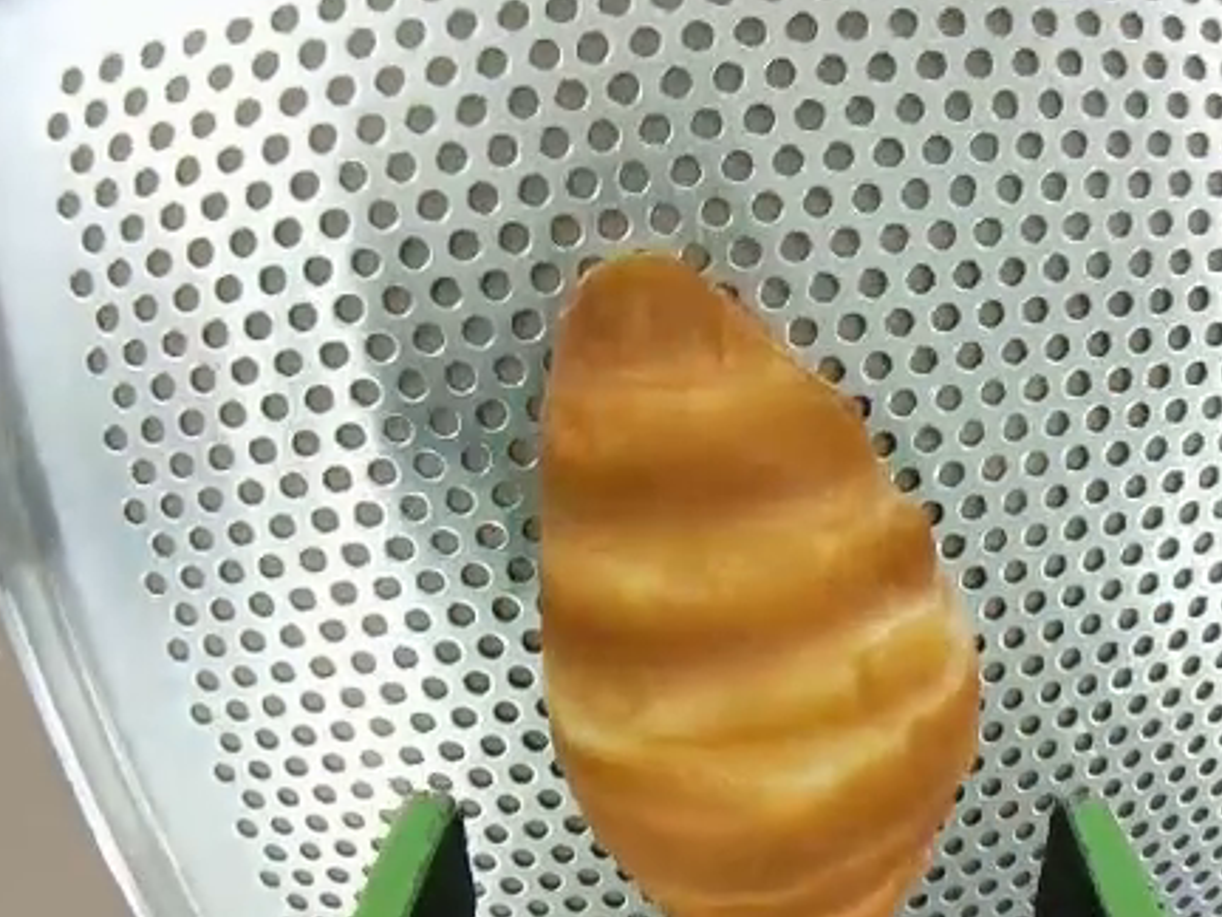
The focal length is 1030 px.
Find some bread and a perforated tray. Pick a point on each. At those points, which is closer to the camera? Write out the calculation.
Bread: pixel (762, 666), depth ≈ 13.8 cm
Perforated tray: pixel (1076, 140), depth ≈ 15.9 cm
Comparison: 13.8 < 15.9
Closer: bread
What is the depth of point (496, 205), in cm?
15.2
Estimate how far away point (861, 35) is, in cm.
14.9
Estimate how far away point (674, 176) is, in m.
0.154
